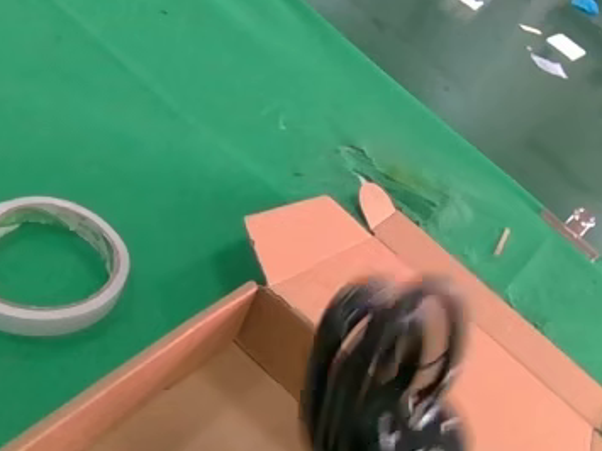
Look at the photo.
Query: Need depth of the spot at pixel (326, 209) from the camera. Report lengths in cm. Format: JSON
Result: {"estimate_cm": 51.2}
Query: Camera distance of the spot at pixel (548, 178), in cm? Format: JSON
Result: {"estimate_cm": 243.5}
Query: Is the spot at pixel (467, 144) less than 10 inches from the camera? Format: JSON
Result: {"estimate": false}
